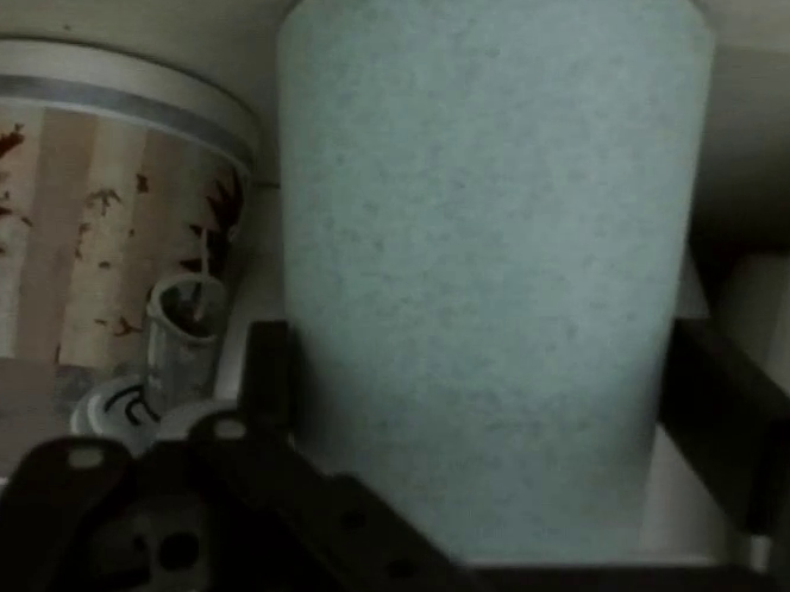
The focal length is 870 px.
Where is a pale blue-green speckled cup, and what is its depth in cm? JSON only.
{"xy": [495, 69], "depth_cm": 13.4}
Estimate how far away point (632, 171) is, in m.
0.141
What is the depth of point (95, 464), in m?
0.111
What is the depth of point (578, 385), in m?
0.141
